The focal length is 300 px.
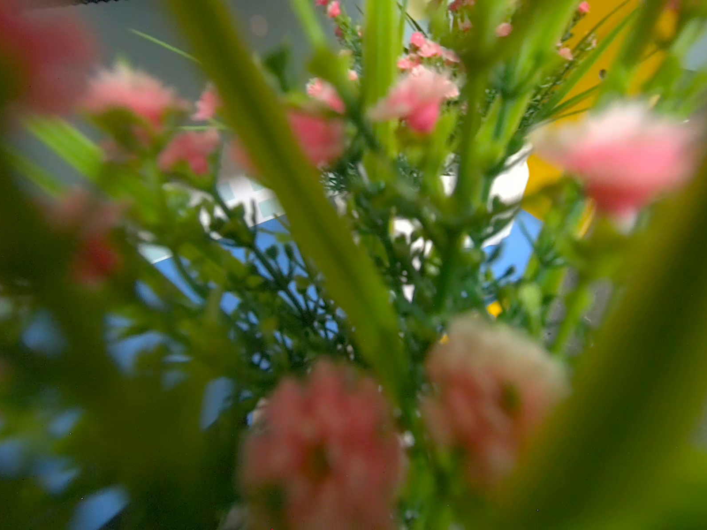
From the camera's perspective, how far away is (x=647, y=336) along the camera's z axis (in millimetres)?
42

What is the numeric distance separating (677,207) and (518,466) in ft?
0.159

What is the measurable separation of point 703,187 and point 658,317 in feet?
0.058

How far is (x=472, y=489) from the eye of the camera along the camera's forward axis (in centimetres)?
6.0

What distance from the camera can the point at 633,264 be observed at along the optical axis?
4.4cm

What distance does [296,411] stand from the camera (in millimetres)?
68

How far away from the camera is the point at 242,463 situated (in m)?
0.067

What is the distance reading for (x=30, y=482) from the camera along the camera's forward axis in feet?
0.168

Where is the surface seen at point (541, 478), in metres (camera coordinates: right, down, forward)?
(0.035, 0.037, 0.053)

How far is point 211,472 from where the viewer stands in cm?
6.8

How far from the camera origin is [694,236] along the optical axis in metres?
0.035

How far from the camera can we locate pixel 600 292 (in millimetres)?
57

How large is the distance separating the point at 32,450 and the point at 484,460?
77 millimetres

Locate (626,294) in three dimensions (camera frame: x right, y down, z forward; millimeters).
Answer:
(45, 5, 45)

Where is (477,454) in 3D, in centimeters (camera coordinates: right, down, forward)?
(2.5, 3.6, 5.9)

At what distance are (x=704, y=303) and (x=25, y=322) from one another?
10.3 cm
